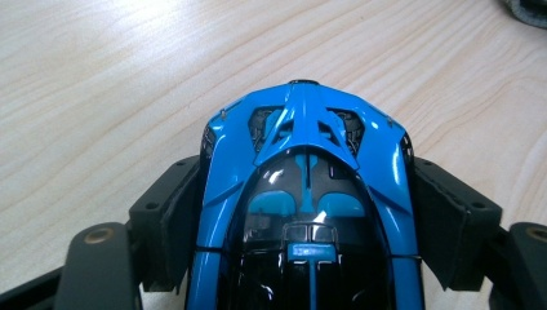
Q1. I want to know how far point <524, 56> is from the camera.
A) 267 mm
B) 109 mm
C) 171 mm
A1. C

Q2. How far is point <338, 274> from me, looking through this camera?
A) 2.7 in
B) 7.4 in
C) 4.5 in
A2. A

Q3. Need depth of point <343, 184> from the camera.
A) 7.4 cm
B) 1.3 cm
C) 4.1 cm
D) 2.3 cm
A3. A

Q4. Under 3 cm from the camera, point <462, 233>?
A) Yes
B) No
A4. B

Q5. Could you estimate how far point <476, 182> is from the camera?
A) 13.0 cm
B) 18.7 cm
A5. A

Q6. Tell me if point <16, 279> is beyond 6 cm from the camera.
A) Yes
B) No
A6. A

